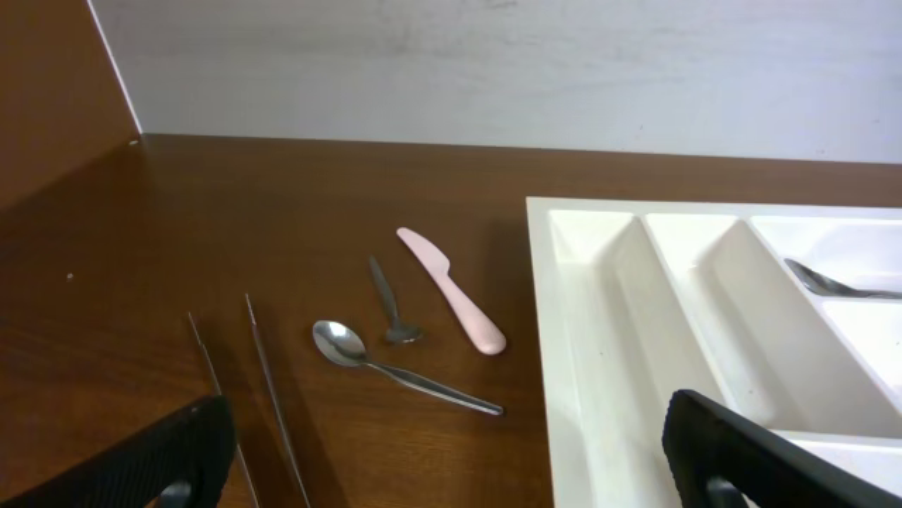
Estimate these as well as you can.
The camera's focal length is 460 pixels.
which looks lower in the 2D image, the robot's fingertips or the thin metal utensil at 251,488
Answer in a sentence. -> The thin metal utensil at 251,488 is lower in the 2D image.
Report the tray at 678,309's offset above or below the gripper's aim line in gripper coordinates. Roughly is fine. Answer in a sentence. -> For the arm to point straight at the tray at 678,309, its up/down shift in the gripper's own frame is 9 centimetres down.
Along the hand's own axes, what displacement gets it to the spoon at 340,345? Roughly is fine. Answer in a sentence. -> Using the gripper's own axes, the move from the fingertips to the spoon at 340,345 is 8 centimetres to the left, 13 centimetres down and 19 centimetres forward.
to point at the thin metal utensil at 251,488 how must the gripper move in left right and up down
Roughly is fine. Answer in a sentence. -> You point straight at the thin metal utensil at 251,488 after moving 11 centimetres to the left and 15 centimetres down.
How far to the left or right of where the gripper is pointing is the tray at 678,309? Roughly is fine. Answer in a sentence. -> The horizontal offset in the image from the tool tip to the tray is 14 centimetres to the right.
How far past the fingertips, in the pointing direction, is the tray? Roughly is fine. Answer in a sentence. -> Along the tool axis, the tray sits beyond the tool tip by 18 centimetres.
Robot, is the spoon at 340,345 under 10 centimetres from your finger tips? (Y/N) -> N
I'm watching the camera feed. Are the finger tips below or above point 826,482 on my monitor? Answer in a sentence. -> The finger tips appear above point 826,482 in the image.
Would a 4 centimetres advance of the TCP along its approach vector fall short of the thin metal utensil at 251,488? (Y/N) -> Y
